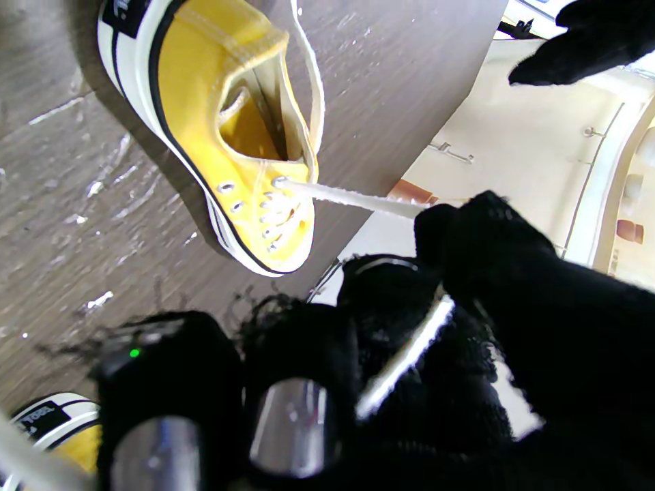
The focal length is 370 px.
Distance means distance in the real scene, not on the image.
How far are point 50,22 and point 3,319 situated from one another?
0.13m

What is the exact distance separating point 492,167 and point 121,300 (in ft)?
1.92

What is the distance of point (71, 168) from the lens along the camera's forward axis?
16.6 cm

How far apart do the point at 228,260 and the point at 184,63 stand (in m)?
0.22

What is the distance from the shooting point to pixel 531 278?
0.07 m

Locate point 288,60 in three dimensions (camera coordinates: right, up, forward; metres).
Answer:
(-0.027, 0.131, 0.266)

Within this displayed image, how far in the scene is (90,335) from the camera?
23.0cm

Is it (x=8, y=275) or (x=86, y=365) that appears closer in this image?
(x=8, y=275)

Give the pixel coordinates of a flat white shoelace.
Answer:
(354, 198)

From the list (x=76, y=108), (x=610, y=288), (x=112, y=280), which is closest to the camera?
(x=610, y=288)

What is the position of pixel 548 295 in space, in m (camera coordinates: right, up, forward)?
(0.039, -0.009, 0.066)

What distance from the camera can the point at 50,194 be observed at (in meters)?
0.16

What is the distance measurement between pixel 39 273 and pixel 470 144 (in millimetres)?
642

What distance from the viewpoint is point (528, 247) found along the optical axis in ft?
0.25

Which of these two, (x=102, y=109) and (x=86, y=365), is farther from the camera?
(x=86, y=365)

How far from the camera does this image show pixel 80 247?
0.19 metres

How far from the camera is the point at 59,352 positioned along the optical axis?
0.21 meters

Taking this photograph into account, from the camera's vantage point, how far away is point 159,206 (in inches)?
8.99
